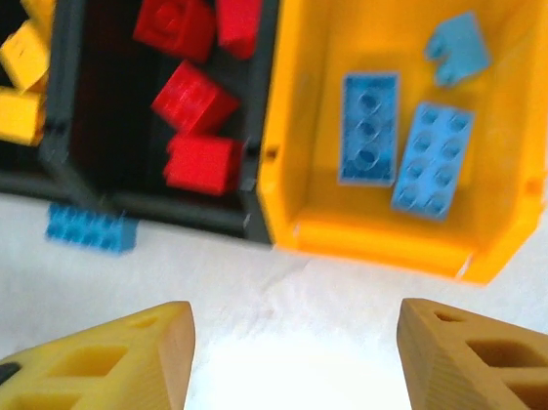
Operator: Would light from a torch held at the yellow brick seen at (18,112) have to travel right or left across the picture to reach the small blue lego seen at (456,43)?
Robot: Right.
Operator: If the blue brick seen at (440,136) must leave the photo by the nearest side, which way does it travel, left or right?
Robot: Right.
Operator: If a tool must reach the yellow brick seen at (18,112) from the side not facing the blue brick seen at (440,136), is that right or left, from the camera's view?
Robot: Left.
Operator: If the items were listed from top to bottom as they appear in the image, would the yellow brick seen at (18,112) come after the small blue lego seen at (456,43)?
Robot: Yes.
